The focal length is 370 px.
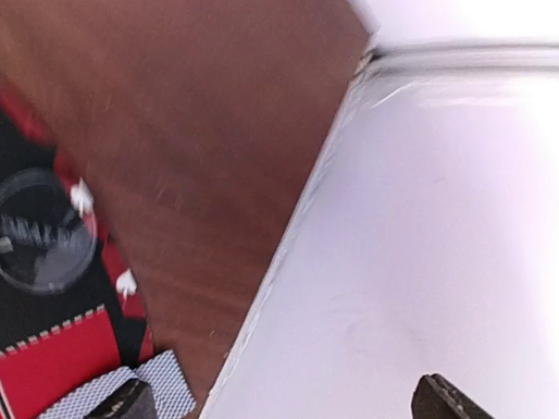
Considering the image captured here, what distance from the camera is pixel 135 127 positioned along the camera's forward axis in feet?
0.652

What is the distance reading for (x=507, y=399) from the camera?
0.190m

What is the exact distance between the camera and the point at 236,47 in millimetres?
237

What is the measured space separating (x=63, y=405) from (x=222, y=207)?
17.1 cm

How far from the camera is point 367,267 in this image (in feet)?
1.010

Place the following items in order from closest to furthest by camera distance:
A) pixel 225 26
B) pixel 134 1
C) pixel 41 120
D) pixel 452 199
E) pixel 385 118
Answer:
pixel 41 120 < pixel 134 1 < pixel 225 26 < pixel 452 199 < pixel 385 118

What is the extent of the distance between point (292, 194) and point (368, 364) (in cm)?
14.9

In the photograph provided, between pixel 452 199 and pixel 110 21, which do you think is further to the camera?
pixel 452 199

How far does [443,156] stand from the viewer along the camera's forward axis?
31.0 centimetres

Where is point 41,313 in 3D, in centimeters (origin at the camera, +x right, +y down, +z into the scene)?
(-13.2, 5.9, 17.1)

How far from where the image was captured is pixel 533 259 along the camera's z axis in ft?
0.731

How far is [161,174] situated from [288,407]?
0.727ft

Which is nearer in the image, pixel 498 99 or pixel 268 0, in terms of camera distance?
pixel 268 0

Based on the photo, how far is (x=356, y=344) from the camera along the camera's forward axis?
0.283 meters

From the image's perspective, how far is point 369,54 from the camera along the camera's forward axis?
1.170 feet

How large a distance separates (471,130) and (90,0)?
317 mm

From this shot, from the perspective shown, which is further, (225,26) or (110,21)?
(225,26)

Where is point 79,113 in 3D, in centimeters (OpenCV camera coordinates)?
(-10.7, -5.1, 17.5)

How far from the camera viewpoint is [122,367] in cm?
20.9

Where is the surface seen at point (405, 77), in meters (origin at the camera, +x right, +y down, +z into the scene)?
(0.136, -0.141, 0.366)

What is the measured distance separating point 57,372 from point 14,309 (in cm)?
4.9

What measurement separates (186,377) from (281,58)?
0.819 feet

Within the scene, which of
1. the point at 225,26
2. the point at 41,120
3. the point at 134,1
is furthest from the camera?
the point at 225,26
